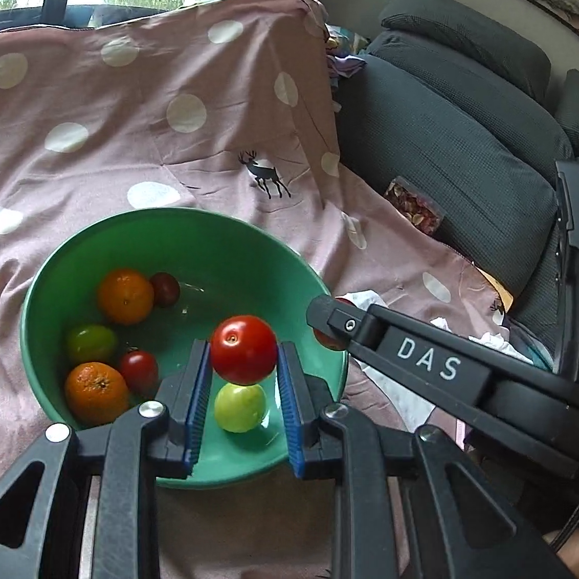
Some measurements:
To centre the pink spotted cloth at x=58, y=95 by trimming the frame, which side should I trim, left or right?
Right

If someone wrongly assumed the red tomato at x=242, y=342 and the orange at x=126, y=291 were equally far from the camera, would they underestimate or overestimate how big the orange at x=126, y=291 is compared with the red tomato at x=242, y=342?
Underestimate

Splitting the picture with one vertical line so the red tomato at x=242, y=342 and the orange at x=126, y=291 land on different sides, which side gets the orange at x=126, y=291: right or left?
Left

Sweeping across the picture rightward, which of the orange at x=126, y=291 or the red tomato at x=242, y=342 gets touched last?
The red tomato

